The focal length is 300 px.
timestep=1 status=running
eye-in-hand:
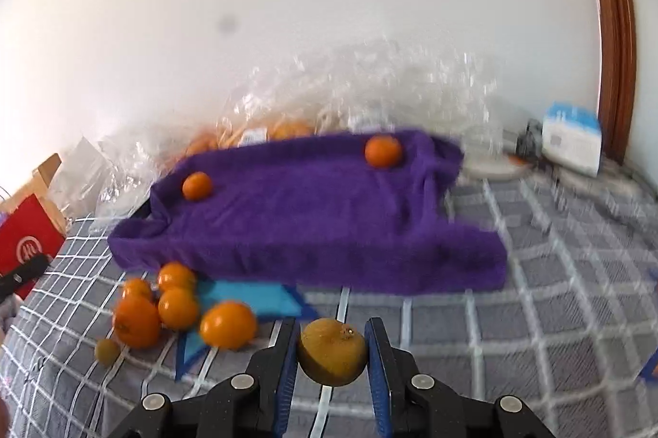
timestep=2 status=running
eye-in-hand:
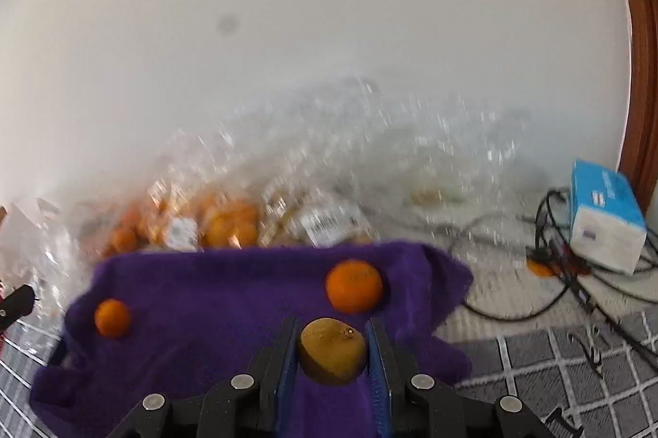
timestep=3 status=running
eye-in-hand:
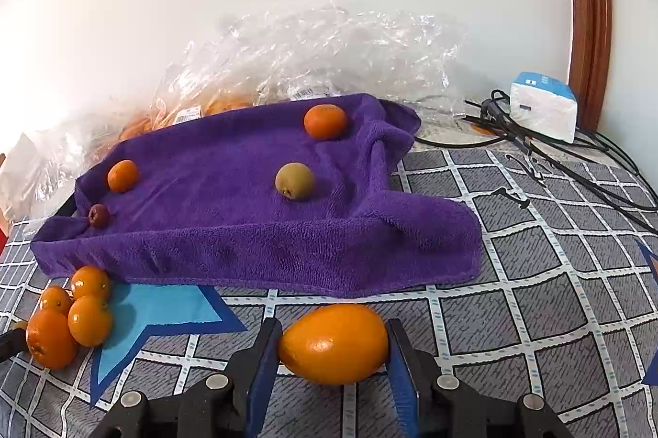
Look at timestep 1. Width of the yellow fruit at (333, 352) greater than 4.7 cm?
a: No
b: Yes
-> a
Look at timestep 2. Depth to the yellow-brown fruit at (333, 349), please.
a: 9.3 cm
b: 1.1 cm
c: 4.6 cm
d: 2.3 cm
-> a
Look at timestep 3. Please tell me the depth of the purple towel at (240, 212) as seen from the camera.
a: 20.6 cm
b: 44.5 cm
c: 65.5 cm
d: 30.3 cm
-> a
